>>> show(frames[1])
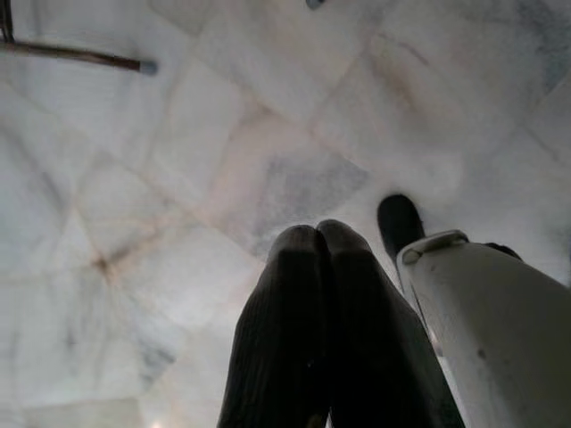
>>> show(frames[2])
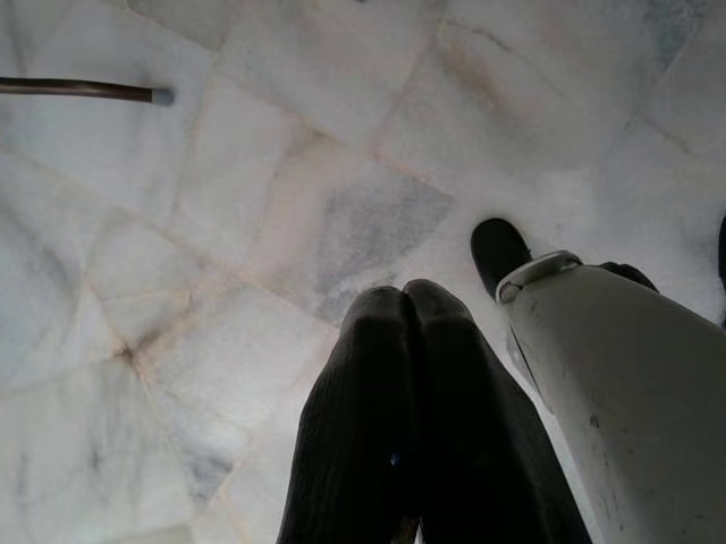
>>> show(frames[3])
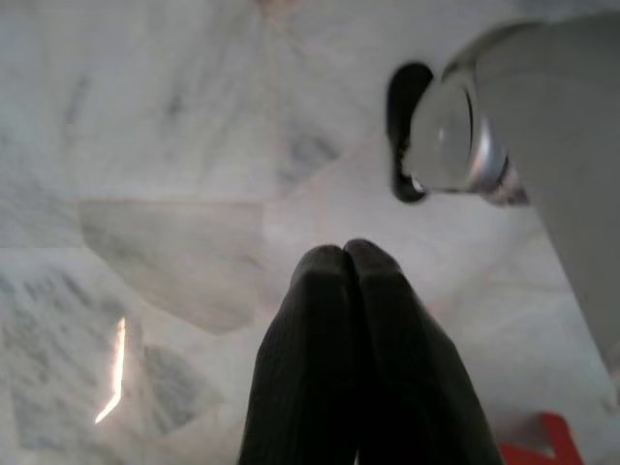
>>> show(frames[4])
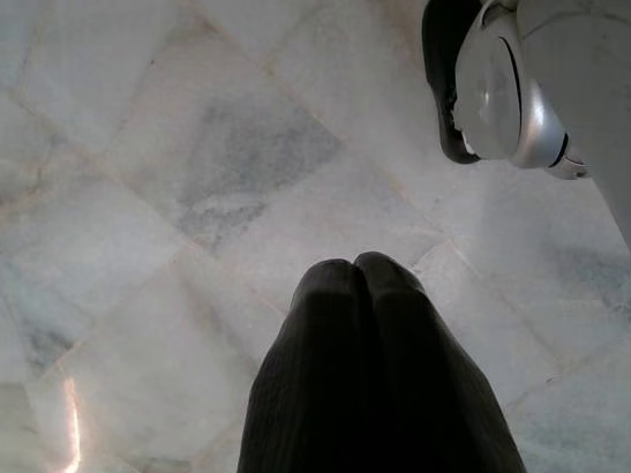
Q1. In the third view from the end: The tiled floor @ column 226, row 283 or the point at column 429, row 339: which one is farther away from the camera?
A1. the tiled floor @ column 226, row 283

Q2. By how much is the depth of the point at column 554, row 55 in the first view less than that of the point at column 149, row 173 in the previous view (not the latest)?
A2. 12.4 centimetres

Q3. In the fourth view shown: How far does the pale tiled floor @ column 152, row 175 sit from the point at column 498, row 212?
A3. 48.5 centimetres

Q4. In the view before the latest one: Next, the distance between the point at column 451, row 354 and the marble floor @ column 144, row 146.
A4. 71.0 centimetres

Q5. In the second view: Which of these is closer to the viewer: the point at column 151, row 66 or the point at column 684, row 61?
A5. the point at column 684, row 61

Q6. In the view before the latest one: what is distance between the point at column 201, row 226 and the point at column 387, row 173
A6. 34.1 centimetres

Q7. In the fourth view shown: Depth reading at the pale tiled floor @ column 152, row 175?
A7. 66.6 centimetres

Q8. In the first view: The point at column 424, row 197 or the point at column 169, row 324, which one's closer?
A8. the point at column 424, row 197

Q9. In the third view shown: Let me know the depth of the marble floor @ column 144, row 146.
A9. 68.0 centimetres

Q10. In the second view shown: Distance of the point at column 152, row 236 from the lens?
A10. 77.0 centimetres

